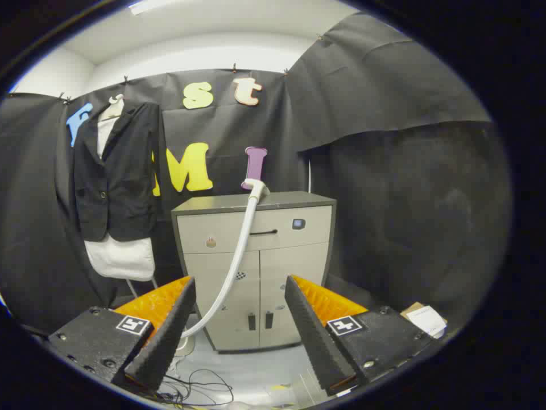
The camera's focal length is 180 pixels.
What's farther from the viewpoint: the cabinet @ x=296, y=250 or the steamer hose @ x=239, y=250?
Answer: the cabinet
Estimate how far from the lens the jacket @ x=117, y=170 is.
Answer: 45.5 centimeters
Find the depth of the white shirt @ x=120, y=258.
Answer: 45.5 centimeters
